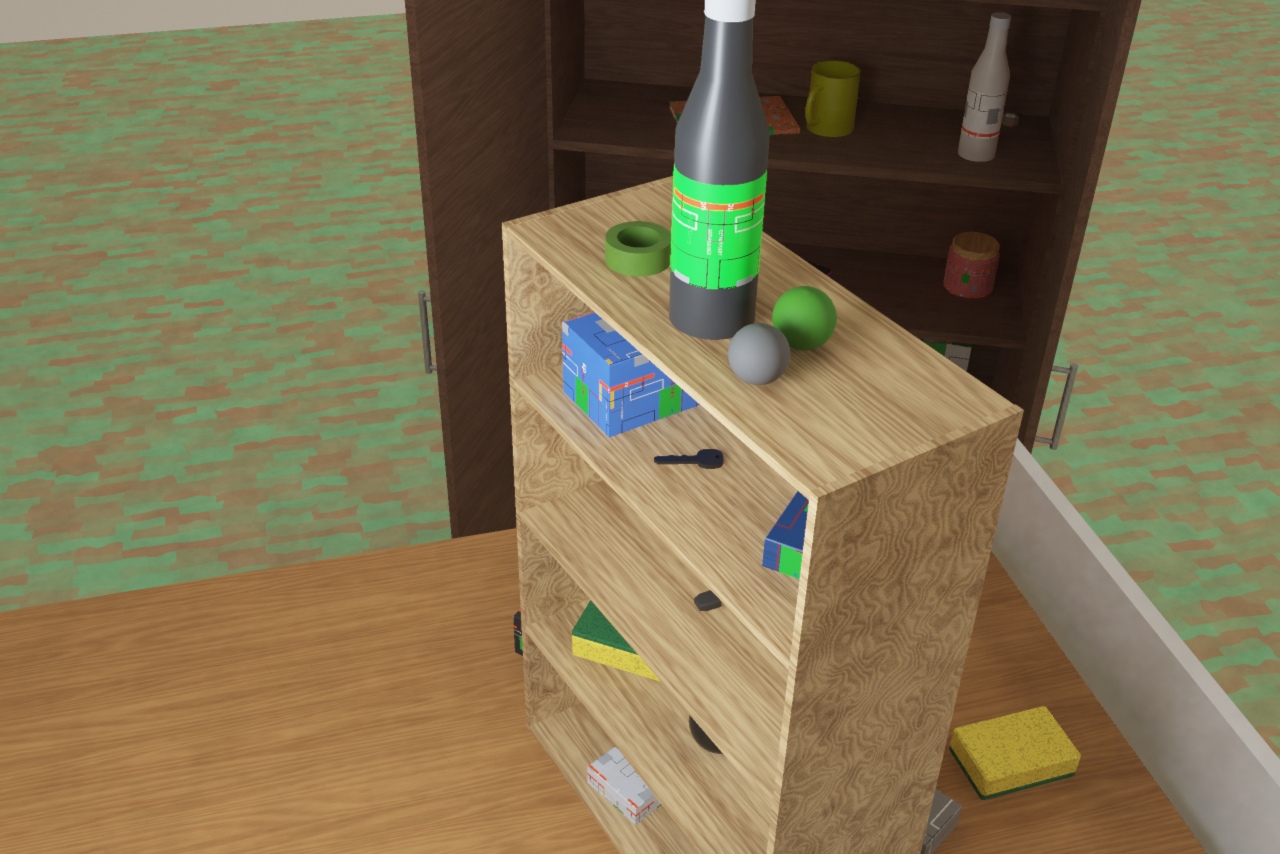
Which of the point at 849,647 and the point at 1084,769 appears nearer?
the point at 849,647

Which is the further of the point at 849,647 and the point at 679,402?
the point at 679,402

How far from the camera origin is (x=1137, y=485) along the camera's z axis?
116.67 inches

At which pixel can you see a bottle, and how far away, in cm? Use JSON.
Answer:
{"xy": [719, 183], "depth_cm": 84.2}

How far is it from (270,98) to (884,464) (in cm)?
416.8

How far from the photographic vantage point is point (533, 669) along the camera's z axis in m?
1.33

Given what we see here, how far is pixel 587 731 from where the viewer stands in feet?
4.50

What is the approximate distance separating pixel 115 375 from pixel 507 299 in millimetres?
2446

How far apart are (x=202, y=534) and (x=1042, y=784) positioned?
1949 mm

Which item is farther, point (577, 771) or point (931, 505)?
point (577, 771)

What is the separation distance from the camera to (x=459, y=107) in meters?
1.88

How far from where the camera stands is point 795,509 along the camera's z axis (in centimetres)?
95.1

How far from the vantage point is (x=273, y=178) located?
4.08 m

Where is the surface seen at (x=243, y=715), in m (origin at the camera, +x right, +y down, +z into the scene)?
(-0.410, 0.299, 1.391)

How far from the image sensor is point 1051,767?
132.3cm

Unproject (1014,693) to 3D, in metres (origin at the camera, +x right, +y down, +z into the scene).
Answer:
(0.400, 0.284, 1.434)

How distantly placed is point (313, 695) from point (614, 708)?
38.1 centimetres

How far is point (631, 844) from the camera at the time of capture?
126.5 centimetres
